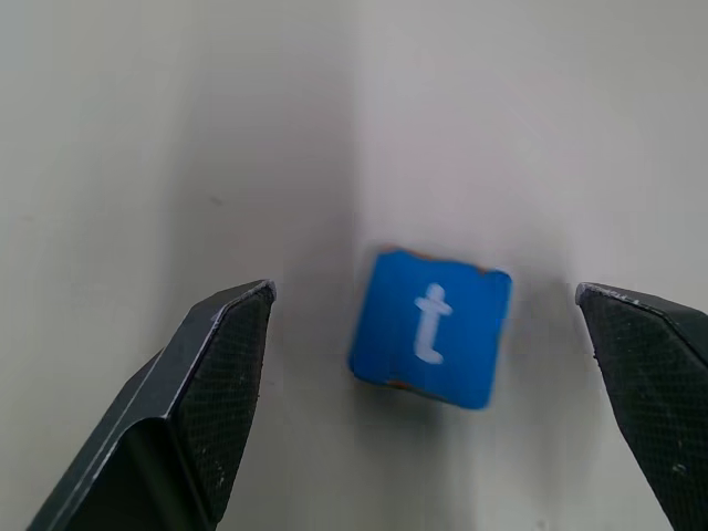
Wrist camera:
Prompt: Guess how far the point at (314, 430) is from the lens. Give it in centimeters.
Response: 9.7

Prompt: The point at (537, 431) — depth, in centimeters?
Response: 9.9

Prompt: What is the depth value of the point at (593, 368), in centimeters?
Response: 10.3

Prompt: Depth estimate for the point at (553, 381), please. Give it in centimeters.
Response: 10.2

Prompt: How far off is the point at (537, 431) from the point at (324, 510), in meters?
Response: 0.051

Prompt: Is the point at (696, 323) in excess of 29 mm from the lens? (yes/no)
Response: Yes

